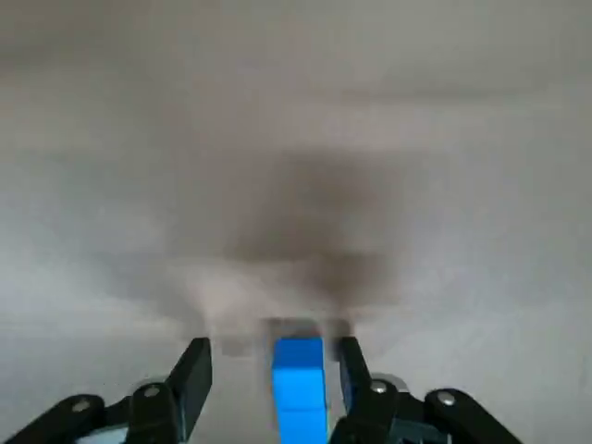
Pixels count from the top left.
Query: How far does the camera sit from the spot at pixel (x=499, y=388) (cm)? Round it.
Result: About 16 centimetres.
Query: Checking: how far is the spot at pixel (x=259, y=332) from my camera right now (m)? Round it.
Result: About 0.15 metres.
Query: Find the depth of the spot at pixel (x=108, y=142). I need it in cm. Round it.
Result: About 13 centimetres.
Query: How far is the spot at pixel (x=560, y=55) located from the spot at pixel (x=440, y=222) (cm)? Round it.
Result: About 7 centimetres.
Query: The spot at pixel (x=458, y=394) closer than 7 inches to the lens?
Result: Yes.
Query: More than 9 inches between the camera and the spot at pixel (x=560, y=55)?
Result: No.
